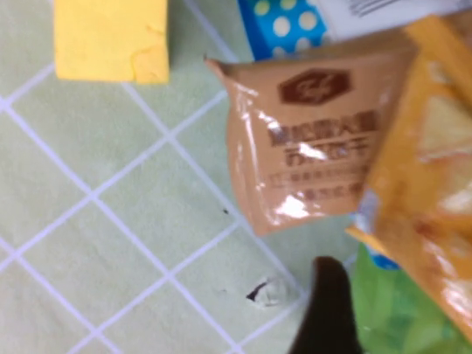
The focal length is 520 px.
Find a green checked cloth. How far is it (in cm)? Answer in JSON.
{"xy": [85, 215], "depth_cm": 21.6}
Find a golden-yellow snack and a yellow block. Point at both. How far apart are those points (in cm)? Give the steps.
Golden-yellow snack: at (455, 188), depth ≈ 12.5 cm
Yellow block: at (110, 23), depth ≈ 16.9 cm
Gap in the image plane ≈ 10.6 cm
Depth gap = 16.9 - 12.5 = 4.4 cm
Distance = √(gap in the image plane² + depth gap²) = √(10.6² + 4.4²) = 11.5 cm
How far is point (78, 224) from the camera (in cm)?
21.6
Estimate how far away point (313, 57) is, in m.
0.16
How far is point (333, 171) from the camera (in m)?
0.16
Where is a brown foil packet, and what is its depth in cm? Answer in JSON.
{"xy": [307, 145], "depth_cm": 15.5}
